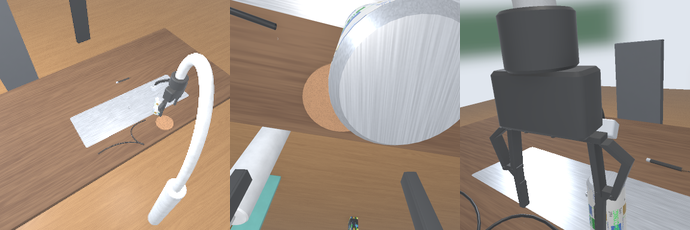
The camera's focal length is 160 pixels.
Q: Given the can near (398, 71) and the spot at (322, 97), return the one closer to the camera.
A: The can near (398, 71).
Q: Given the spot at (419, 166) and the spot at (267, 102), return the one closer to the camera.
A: The spot at (267, 102).
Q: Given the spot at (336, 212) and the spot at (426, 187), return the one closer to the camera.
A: The spot at (426, 187).
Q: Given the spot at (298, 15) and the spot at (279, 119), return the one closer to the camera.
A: The spot at (298, 15).
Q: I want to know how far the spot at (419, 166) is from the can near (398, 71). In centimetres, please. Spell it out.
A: One hundred forty centimetres.
